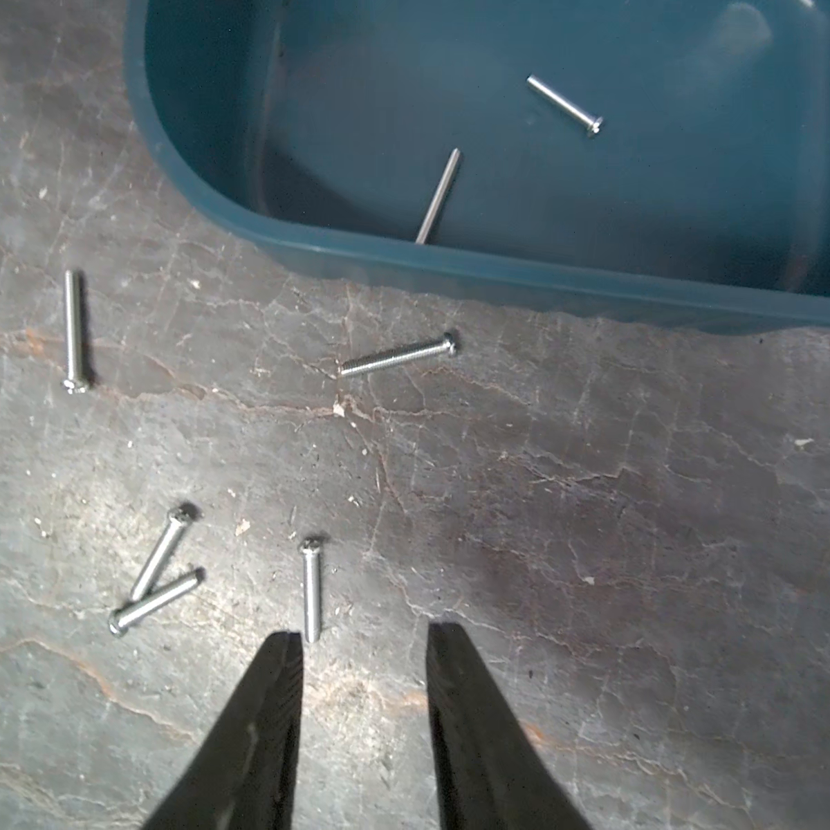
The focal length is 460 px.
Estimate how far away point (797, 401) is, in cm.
17.9
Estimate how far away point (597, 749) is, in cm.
17.1
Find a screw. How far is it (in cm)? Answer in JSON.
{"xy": [557, 99], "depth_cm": 18.2}
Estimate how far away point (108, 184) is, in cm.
18.6
